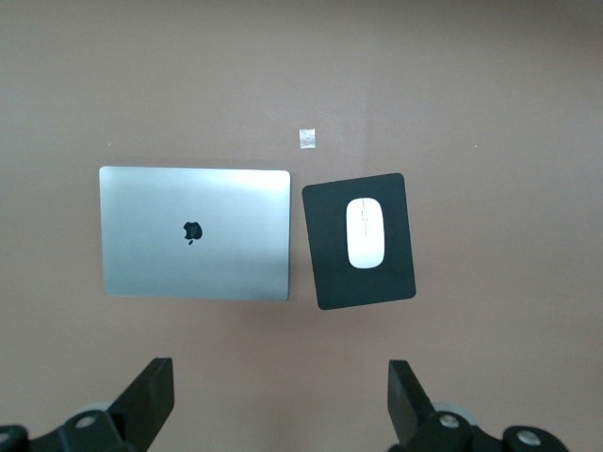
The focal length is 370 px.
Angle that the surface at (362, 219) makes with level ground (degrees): 0 deg
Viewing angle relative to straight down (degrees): 7 deg
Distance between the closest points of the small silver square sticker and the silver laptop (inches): 1.7 inches
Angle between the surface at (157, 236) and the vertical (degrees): 89 deg
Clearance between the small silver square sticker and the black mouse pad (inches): 2.2 inches
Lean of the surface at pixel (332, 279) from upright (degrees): 90 deg
